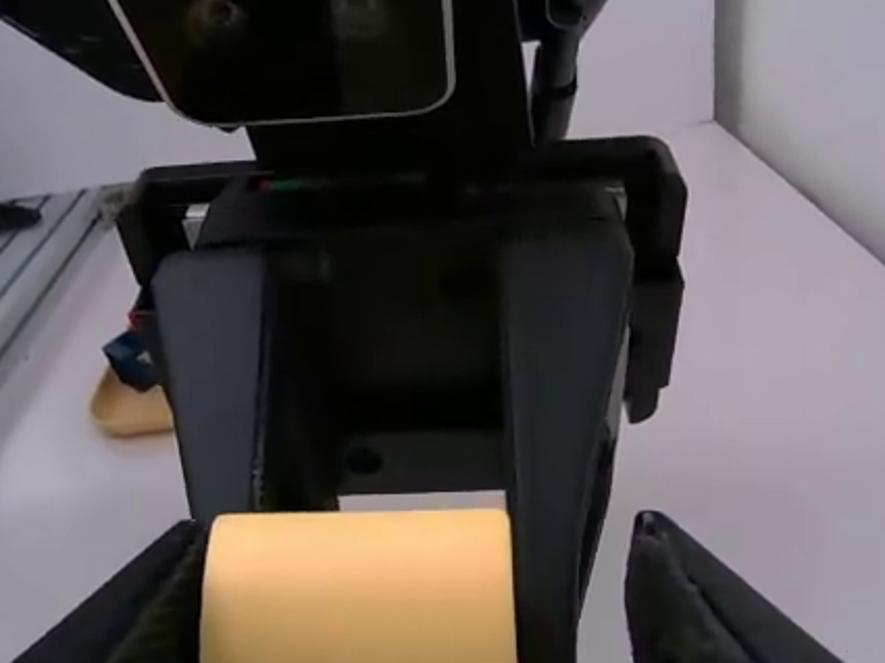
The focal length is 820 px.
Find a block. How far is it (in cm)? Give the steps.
Pixel: (361, 639)
Endpoints: (200, 630), (515, 630)
Apparent span = 515 - 200 = 315 px
Actual span ≈ 3.1 cm
Distance from the camera = focal length × actual span / apparent span = 820 × 3.1 / 315 = 8.1 cm
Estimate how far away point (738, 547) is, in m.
0.393
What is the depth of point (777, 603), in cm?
36.2
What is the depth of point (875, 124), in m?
0.614
